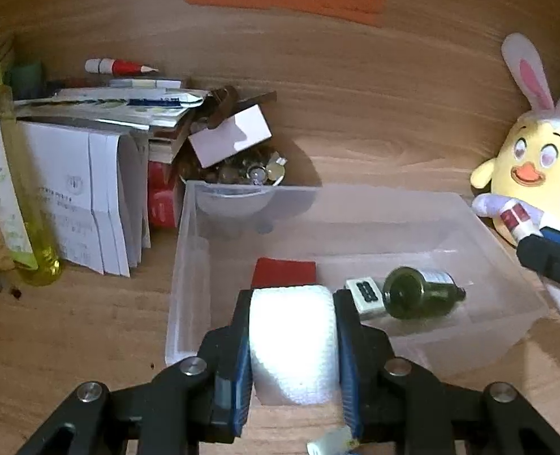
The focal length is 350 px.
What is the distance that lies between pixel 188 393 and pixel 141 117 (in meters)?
0.218

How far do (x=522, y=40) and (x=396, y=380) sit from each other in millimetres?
446

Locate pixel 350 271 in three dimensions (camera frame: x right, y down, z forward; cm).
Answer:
(6.6, 4.2, 32.2)

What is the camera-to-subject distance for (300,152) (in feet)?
1.333

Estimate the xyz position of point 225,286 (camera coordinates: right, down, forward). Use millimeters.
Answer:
(-46, 50, 291)

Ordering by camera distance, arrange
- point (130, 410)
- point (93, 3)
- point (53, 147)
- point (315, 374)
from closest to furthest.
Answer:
point (130, 410), point (315, 374), point (53, 147), point (93, 3)

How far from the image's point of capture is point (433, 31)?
1.060ft

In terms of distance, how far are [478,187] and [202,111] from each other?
0.374 m

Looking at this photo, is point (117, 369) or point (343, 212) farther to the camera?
point (343, 212)

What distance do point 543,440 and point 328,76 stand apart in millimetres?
374

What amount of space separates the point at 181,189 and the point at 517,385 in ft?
1.184

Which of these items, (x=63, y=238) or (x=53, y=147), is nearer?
(x=53, y=147)

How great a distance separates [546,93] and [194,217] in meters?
0.438

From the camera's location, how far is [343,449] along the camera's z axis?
0.557 ft

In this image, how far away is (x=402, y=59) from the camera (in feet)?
1.131

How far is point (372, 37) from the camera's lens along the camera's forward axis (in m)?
0.328

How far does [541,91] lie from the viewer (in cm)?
32.3

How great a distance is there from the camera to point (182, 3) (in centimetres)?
29.2

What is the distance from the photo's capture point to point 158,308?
0.871 feet

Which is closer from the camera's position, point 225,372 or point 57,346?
point 225,372

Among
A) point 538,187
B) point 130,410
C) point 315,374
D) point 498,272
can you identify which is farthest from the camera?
point 538,187

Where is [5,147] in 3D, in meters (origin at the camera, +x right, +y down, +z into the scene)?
(-0.198, -0.055, 0.187)

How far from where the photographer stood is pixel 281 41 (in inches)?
12.88
